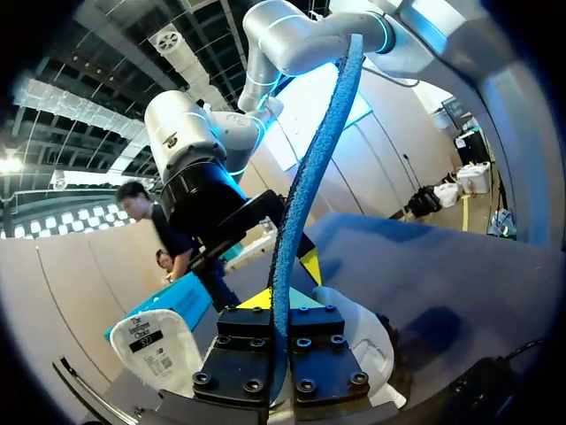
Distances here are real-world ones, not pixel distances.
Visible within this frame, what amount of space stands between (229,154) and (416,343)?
37.8cm

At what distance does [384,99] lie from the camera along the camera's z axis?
69.46 inches

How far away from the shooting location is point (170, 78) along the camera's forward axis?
3.164 m

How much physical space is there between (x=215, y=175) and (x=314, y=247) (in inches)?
4.47

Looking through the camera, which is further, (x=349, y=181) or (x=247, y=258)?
(x=349, y=181)

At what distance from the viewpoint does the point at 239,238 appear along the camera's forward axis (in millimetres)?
198

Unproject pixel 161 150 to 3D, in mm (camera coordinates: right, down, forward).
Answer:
(-154, -86, 193)

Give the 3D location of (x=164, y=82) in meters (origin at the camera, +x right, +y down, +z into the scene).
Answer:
(-3.061, -3.486, 3.191)

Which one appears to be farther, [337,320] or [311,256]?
[311,256]

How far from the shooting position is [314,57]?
0.238 metres

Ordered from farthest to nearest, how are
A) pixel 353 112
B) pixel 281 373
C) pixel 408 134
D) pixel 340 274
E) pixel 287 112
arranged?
pixel 408 134 > pixel 287 112 > pixel 353 112 > pixel 340 274 > pixel 281 373

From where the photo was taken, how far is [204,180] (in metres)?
0.135

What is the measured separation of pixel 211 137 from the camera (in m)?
0.214

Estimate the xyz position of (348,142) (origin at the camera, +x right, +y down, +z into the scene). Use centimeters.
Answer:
(78.3, -87.0, 196.1)

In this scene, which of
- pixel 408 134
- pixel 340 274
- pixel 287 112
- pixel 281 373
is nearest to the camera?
pixel 281 373

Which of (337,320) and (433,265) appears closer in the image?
(337,320)

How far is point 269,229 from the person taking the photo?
2.038 meters

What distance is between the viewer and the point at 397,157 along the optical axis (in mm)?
1893

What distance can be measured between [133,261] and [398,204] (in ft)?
11.110

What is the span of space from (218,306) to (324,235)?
20.72 inches

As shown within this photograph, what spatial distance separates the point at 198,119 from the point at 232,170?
136 mm

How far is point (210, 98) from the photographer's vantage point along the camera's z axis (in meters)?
4.231

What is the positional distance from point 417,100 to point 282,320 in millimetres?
2890
